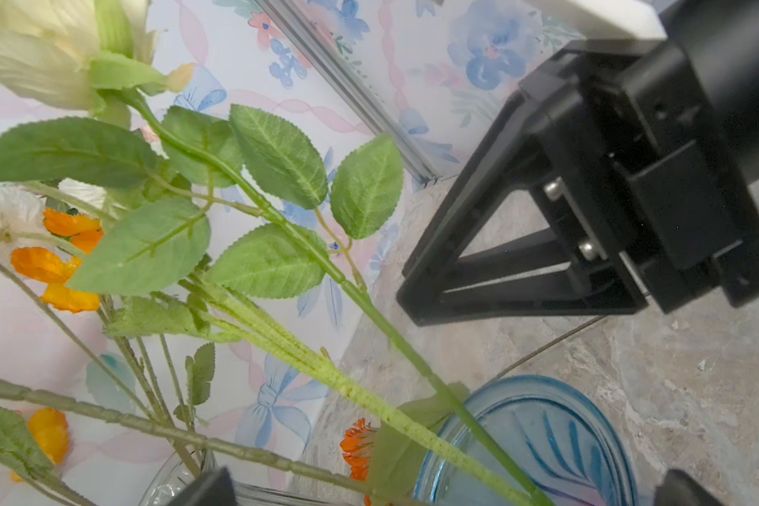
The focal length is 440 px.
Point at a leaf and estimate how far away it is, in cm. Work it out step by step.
Location: (153, 246)
Opposite edges: (117, 223), (162, 288)
Span in the image = sqrt((162 - 117)^2 + (288 - 223)^2) = 79 px
Physical span ≈ 3.2 cm
Depth = focal length * physical span / span in the image = 440 * 3.2 / 79 = 17.8 cm
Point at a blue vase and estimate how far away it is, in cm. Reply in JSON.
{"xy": [546, 423], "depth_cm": 19.8}
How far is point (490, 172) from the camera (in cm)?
13.2
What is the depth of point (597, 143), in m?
0.12
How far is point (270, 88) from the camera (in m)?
0.72
